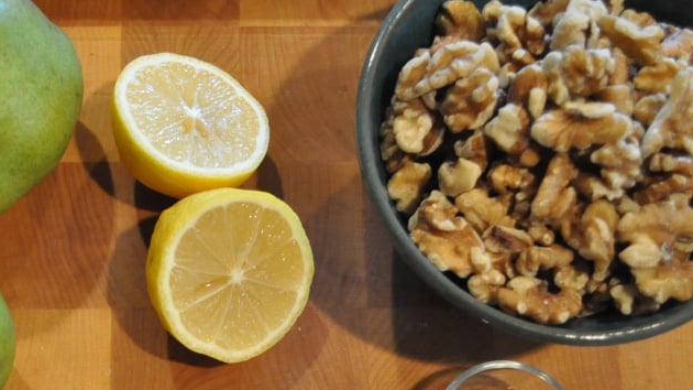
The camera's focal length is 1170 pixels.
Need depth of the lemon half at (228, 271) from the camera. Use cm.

~43.7 cm

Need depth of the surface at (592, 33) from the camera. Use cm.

~41.1 cm

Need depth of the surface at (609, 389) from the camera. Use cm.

~45.8 cm

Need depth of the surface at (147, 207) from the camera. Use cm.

~46.7 cm

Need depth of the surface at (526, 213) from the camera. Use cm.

~42.0 cm

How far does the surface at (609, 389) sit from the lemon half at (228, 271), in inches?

~6.2 in

